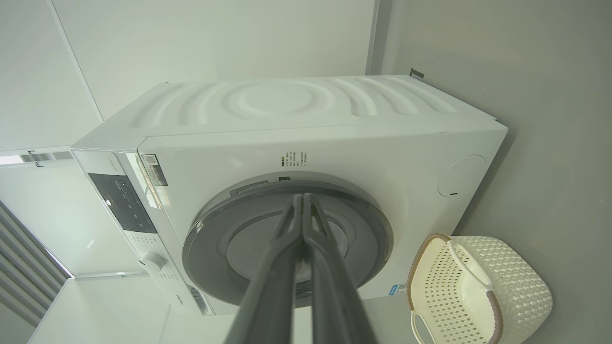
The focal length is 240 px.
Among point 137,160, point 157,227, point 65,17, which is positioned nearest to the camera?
point 137,160

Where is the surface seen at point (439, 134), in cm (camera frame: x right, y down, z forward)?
(17.2, -4.9, 29.9)

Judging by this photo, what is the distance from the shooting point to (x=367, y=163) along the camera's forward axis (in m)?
0.30

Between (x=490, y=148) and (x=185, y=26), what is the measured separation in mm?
762

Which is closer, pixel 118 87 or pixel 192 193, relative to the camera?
pixel 192 193

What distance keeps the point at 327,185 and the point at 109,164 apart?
25.3 cm

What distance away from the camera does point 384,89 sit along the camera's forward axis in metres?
0.41

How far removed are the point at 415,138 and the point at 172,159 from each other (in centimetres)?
28.8

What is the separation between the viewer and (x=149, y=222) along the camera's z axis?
32.7 centimetres

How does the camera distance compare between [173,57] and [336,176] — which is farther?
[173,57]

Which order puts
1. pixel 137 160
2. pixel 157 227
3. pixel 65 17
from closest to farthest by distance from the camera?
pixel 137 160 < pixel 157 227 < pixel 65 17

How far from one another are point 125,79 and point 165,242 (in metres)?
0.60

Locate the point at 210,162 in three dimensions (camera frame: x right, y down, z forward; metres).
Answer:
(-0.106, -0.011, 0.268)

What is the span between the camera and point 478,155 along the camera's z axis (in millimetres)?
328

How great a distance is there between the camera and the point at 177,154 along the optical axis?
26.2 centimetres

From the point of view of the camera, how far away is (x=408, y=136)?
292 mm

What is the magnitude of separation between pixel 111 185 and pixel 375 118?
1.126 feet

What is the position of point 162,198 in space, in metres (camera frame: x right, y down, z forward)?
(-0.175, 0.032, 0.291)

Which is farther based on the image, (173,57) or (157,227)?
(173,57)

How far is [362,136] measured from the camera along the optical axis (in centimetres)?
28.2

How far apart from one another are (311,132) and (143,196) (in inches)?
8.88

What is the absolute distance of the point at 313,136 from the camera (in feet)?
0.91

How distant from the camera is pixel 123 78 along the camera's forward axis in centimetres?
68.5
